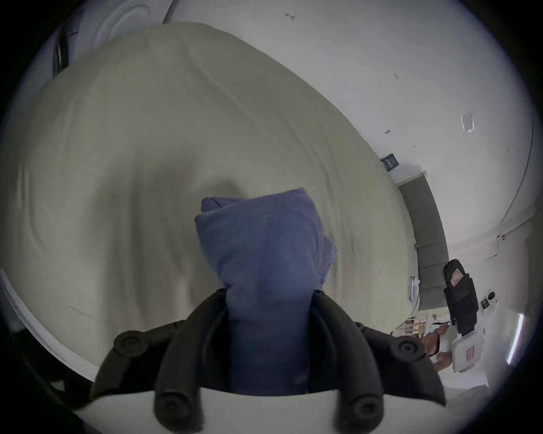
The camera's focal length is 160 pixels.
For the log: distance between the point at (x=376, y=188) and the point at (x=258, y=77)? Use inches. Answer: 25.0 inches.
Find the distance between the point at (x=376, y=188) and the camera. Use inches. Answer: 24.0 inches.
Checking: how far is the point at (x=367, y=191) from my camera right now? Use inches. Answer: 20.0 inches.
When you look at this picture and think about how far things are from the camera, which would you say is nearer, the point at (x=349, y=171) or the point at (x=220, y=142)? Answer: The point at (x=220, y=142).
Tell me the distance from the viewpoint to the point at (x=275, y=172). Use inches. Answer: 10.2 inches.
If I'm looking through this camera, how far away is the point at (x=258, y=77)? Use inches. Answer: 13.9 inches.
For this image, determine the depth of the point at (x=239, y=193). Use inches. Answer: 8.2 inches.
